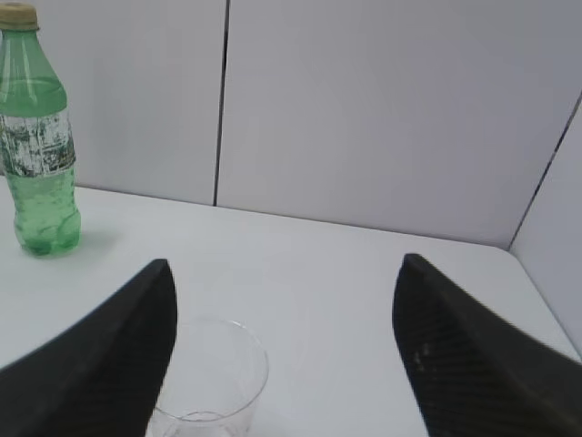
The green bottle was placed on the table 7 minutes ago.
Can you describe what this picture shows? A dark two-fingered gripper reaches toward a clear cup on a white table, with a green bottle standing at the back left against pale grey panels.
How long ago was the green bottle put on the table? It was put there 7 minutes ago.
Let me know the depth of point [498, 166]. 0.524 m
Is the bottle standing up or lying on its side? Standing upright
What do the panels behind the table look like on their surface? They are smooth, plain and pale grey, with a dark vertical seam between them.
